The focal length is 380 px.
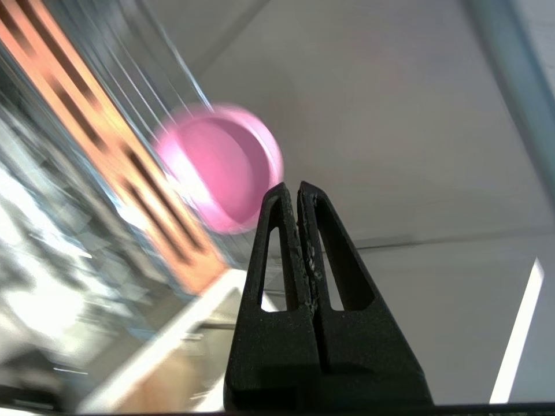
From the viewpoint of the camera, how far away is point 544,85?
0.255 m

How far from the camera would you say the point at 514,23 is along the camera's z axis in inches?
9.70

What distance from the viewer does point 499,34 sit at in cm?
25.5

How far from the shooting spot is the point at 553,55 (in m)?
0.244

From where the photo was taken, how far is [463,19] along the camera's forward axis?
264 mm

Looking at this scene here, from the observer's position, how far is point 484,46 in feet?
0.868

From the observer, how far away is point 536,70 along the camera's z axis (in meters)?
0.254

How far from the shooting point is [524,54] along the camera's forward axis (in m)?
0.252
